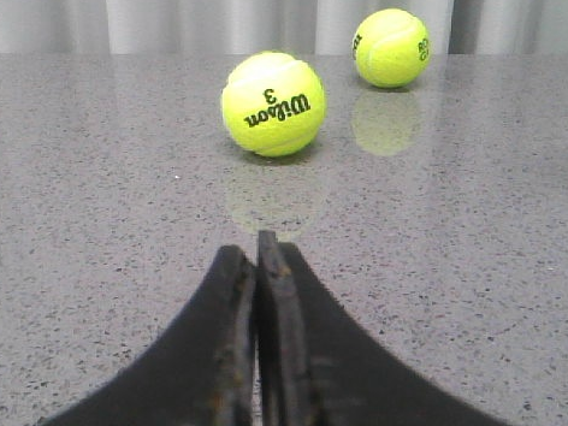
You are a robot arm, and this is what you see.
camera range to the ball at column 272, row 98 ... 36 centimeters
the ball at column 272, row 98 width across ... 7 centimeters
